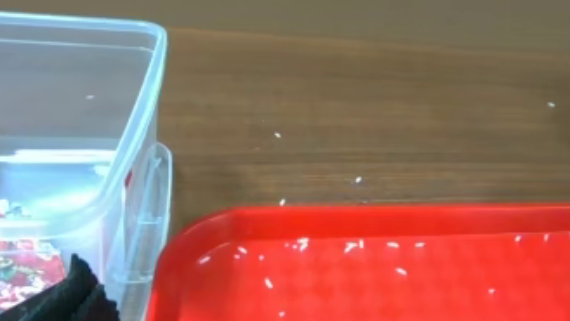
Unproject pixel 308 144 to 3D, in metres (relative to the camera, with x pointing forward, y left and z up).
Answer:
(0.446, -0.019, 0.013)

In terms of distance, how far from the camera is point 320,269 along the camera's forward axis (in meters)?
0.336

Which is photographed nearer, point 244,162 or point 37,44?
point 37,44

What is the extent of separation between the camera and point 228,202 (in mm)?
389

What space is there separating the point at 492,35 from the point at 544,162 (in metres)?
0.225

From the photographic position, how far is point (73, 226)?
0.713 ft

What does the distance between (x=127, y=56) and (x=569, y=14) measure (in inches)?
19.37

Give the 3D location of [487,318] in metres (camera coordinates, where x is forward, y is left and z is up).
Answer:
(0.308, -0.112, -0.088)

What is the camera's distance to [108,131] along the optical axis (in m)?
0.400

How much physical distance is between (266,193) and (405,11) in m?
0.301

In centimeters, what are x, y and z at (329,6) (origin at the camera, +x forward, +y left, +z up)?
(58.4, -4.6, 16.3)

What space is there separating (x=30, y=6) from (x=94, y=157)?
25.5cm

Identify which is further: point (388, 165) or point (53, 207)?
point (388, 165)

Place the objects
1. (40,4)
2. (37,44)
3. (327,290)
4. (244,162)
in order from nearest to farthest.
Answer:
(327,290)
(37,44)
(244,162)
(40,4)

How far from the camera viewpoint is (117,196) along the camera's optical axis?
0.233 metres

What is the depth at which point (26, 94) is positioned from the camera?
0.380 m

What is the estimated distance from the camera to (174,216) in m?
0.376

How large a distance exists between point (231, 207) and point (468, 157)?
0.192 meters

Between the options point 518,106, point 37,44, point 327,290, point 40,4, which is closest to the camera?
point 327,290

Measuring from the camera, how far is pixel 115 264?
0.893 ft

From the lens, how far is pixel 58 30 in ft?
1.159

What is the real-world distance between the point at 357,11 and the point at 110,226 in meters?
0.420

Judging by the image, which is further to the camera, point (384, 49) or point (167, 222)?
point (384, 49)
